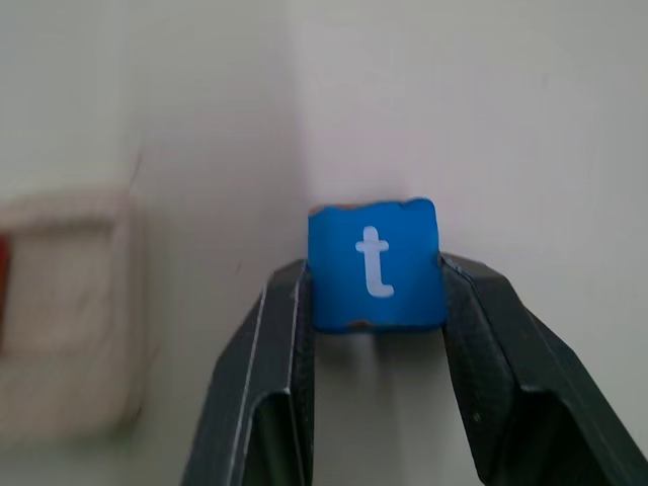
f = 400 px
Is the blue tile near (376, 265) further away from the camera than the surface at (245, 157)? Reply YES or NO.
NO.

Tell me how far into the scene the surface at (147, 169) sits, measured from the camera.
0.115m.

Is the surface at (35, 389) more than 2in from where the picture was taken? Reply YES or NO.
YES.

